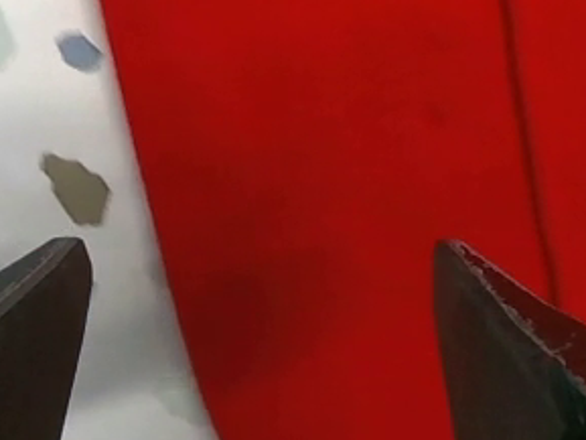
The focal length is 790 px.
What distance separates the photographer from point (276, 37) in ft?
0.60

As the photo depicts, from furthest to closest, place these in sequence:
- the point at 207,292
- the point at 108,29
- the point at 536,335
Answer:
the point at 207,292 > the point at 108,29 > the point at 536,335

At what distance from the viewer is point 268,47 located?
0.18 m

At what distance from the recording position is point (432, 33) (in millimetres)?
193

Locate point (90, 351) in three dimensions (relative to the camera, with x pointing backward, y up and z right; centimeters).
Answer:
(-18.8, -3.0, -4.7)

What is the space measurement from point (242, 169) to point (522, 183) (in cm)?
7.6

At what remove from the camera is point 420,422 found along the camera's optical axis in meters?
0.22

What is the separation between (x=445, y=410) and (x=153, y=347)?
80 millimetres

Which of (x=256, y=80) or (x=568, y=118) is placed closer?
(x=256, y=80)

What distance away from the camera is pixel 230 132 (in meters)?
0.18

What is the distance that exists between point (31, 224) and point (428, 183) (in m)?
0.10

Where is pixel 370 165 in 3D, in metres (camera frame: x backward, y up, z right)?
(-0.196, 0.014, 0.019)

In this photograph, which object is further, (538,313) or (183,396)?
(183,396)

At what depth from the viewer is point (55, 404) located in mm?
131

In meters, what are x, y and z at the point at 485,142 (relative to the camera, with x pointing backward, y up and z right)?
(-0.204, 0.020, 0.050)

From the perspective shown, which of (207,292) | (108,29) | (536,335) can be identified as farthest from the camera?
(207,292)

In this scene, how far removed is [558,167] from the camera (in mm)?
211

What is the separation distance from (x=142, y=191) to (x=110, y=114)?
0.02 m

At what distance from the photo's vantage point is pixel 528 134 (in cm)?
20.7

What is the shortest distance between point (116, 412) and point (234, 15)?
9.7 centimetres

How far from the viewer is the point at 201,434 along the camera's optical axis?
20.1cm

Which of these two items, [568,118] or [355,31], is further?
[568,118]

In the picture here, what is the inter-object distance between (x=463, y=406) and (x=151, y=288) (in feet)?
0.29
